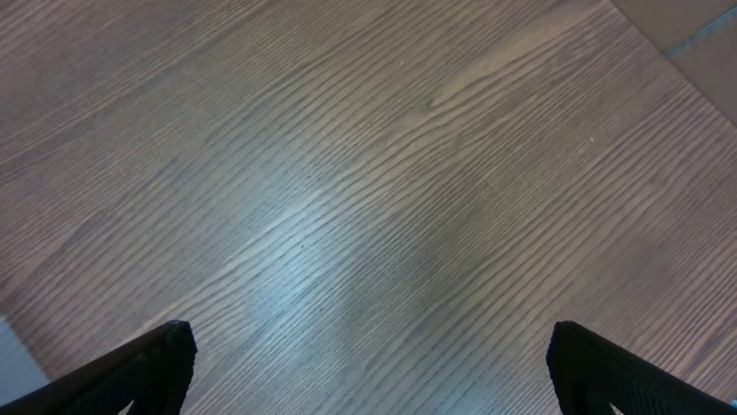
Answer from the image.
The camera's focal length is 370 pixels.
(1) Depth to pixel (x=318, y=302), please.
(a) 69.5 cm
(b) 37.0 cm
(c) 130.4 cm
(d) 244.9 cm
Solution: b
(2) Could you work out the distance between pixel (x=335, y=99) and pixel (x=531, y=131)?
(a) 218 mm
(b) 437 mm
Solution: a
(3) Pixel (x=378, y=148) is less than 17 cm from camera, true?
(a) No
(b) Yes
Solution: a
